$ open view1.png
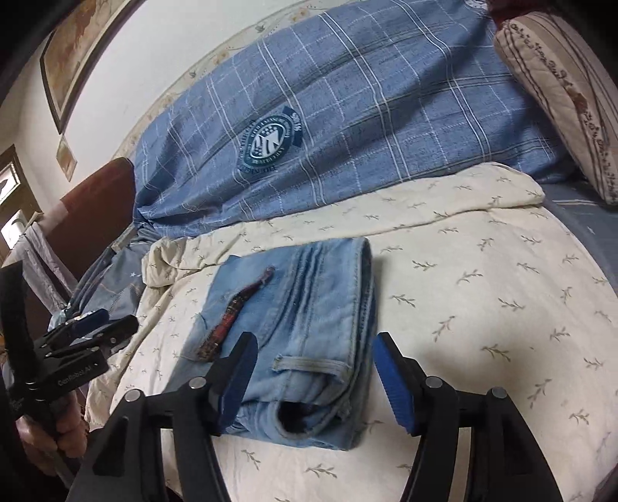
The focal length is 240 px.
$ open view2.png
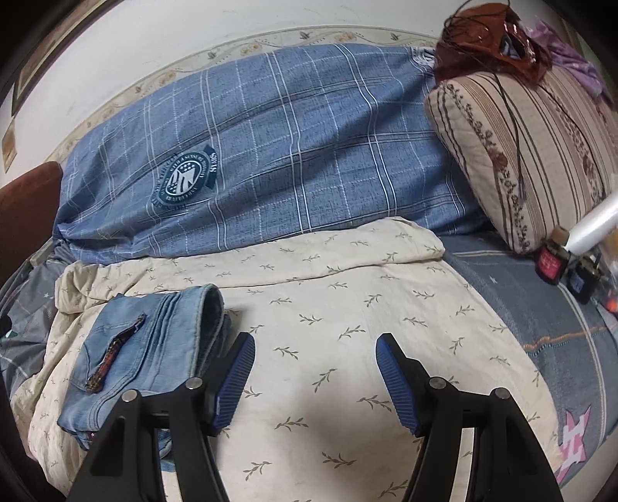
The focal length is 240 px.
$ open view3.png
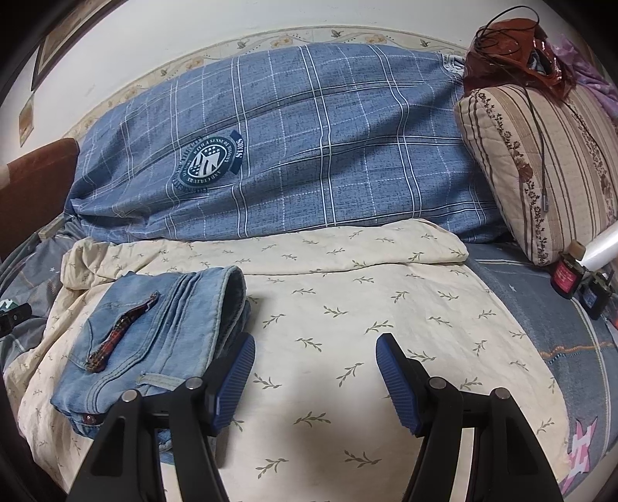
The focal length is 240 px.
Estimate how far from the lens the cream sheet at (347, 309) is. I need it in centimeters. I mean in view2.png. 25.8 centimeters
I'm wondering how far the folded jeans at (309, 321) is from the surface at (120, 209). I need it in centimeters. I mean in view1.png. 111.1 centimeters
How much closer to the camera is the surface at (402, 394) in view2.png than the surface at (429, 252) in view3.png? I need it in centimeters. 22.0 centimeters
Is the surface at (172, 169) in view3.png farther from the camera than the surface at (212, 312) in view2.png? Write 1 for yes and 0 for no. 1
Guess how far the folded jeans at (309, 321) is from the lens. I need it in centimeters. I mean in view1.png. 19.4 centimeters
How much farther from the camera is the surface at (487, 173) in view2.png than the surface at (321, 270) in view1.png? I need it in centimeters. 4.0 centimeters
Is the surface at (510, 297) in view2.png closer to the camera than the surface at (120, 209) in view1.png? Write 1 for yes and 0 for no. 1
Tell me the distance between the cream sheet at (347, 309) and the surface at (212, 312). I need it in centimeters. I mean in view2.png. 14.6 centimeters
